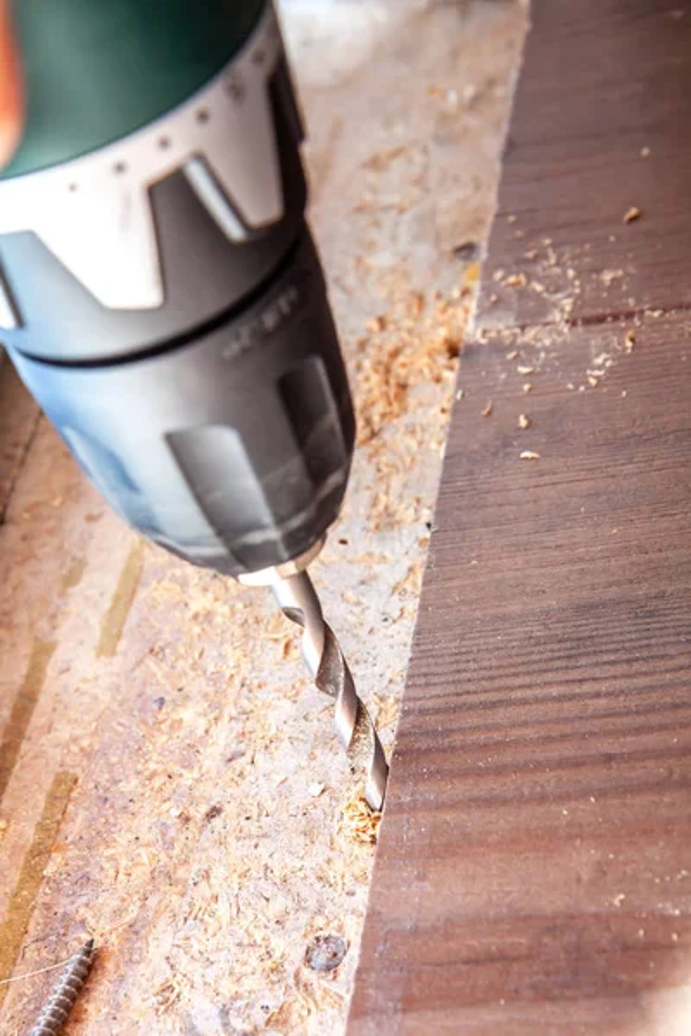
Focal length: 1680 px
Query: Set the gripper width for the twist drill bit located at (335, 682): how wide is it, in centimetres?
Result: 0.8 centimetres
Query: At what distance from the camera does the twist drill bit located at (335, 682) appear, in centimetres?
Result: 39.5 centimetres
